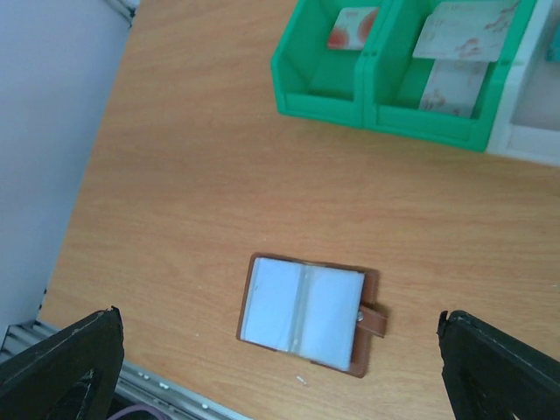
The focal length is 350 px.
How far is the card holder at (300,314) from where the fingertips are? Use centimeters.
29.0 cm
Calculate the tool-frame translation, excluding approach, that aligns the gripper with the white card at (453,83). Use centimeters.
right by 18.3 cm, then up by 3.3 cm
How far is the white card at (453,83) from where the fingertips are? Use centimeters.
36.5 cm
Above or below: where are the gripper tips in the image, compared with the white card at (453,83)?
below
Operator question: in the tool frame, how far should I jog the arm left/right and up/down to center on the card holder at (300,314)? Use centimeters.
right by 2.2 cm, then down by 19.5 cm
